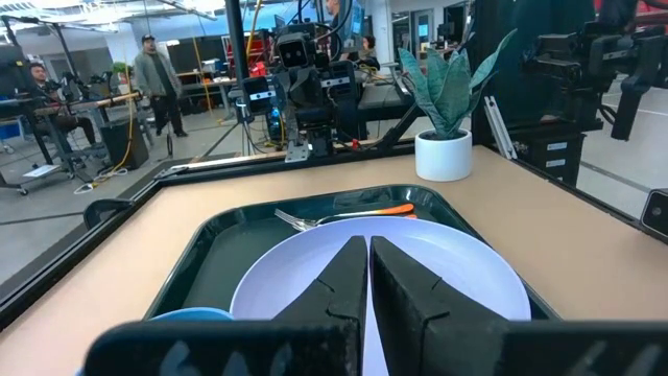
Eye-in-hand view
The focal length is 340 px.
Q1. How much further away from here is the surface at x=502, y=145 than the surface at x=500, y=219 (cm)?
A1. Just about 23.9 centimeters.

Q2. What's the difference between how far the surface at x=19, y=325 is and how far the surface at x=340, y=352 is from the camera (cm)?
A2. It's 34.0 centimeters farther away.

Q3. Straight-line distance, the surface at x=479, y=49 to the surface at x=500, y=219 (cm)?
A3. roughly 39.8 centimeters

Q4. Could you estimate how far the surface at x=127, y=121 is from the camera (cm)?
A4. 417.0 centimeters.

